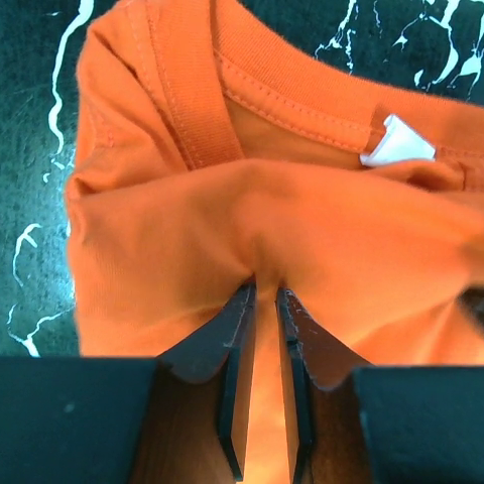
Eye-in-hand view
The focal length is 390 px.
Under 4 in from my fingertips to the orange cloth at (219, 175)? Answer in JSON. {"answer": true}
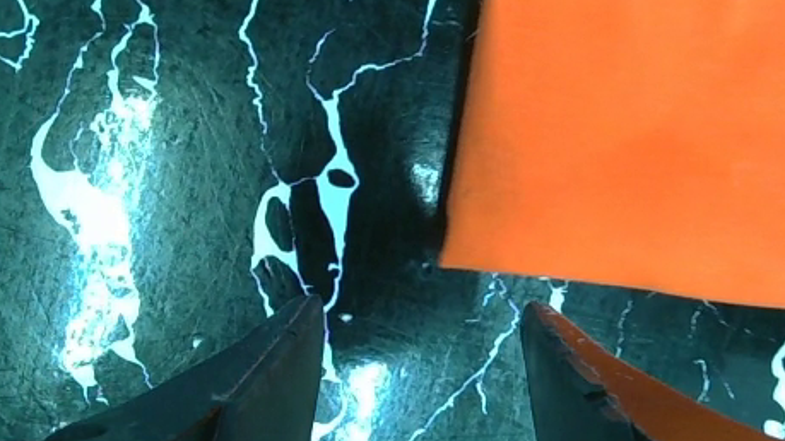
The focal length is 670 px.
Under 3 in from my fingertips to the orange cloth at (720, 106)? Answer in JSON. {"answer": false}
